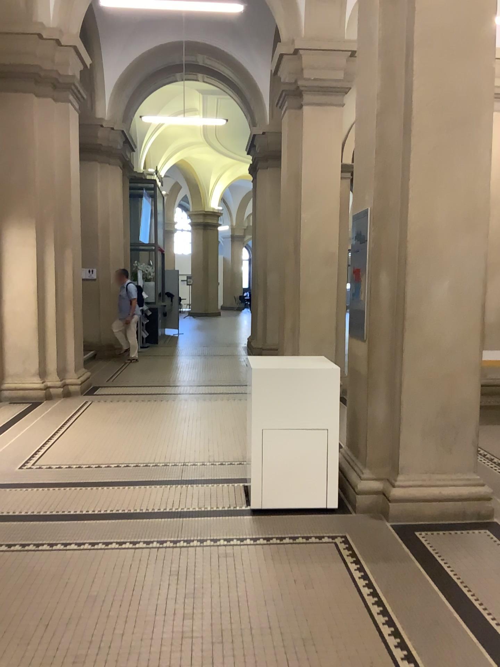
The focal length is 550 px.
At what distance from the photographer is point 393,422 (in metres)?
3.76

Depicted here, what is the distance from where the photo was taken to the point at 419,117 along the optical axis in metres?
3.55

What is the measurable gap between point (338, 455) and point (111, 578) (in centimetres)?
186

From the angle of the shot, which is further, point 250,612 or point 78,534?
point 78,534

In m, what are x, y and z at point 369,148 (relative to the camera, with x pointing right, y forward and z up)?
(0.82, 3.75, 1.20)

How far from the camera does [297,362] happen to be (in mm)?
3744

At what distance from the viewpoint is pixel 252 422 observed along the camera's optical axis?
3738 mm

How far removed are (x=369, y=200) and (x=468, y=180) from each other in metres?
0.63

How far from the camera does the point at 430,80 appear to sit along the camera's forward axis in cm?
353

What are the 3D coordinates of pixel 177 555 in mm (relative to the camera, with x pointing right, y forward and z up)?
(-410, 3168, -1306)

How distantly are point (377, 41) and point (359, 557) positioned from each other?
128 inches

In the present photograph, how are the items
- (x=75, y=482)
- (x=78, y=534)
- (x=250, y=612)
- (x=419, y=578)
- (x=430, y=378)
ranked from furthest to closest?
(x=75, y=482) → (x=430, y=378) → (x=78, y=534) → (x=419, y=578) → (x=250, y=612)

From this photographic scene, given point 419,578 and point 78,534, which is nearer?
point 419,578

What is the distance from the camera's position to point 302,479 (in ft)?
12.4

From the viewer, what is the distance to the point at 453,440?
3.75 metres

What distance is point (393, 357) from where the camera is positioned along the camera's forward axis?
12.2ft

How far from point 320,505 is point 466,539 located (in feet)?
3.01

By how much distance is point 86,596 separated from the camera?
108 inches

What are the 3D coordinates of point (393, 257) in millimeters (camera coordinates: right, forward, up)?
(954, 3668, 451)

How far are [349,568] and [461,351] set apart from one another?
1570mm

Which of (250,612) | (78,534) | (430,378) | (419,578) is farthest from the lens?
(430,378)

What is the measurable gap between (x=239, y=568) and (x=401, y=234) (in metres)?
2.26

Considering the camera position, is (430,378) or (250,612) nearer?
(250,612)
